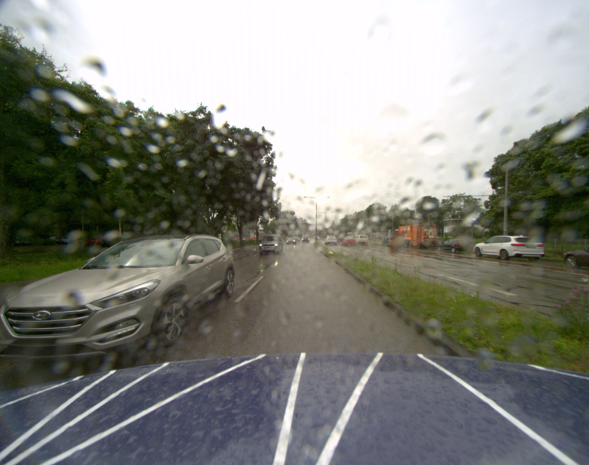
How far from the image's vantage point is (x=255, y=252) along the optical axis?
22270 millimetres

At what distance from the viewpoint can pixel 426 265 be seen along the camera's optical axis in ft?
39.9

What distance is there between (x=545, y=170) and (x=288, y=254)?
3455cm

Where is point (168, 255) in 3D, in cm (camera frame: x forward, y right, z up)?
(600, -324, -60)

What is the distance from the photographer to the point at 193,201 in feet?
66.2

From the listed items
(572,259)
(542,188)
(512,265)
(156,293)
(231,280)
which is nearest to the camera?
(156,293)

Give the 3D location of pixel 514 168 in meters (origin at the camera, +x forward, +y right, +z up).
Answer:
(32.25, 32.17, 9.40)

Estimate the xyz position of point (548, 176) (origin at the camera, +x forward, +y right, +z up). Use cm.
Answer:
(2962, 3428, 753)

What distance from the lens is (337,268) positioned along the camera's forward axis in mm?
10759

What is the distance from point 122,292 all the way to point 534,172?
143ft

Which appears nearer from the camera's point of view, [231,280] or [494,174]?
[231,280]

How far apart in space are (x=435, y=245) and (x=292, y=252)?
62.8ft

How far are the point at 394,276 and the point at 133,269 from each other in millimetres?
7129

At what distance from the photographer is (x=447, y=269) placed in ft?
35.5

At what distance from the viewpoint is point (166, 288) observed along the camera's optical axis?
3.34 meters

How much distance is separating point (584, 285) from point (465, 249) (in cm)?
1571

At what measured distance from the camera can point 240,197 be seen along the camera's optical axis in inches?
841

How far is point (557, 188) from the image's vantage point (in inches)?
999

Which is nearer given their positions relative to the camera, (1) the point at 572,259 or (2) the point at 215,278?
(2) the point at 215,278

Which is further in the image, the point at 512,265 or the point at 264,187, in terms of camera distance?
the point at 264,187

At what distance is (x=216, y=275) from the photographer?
523 centimetres

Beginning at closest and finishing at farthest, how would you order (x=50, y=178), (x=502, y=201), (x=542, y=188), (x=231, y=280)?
1. (x=231, y=280)
2. (x=50, y=178)
3. (x=542, y=188)
4. (x=502, y=201)

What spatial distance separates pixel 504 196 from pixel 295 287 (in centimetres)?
3923
